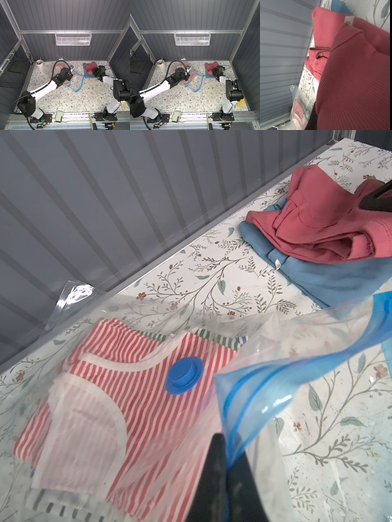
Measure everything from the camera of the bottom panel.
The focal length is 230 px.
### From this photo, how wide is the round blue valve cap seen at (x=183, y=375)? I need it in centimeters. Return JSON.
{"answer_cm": 3.8}

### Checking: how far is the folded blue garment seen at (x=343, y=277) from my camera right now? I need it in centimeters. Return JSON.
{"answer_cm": 35.0}

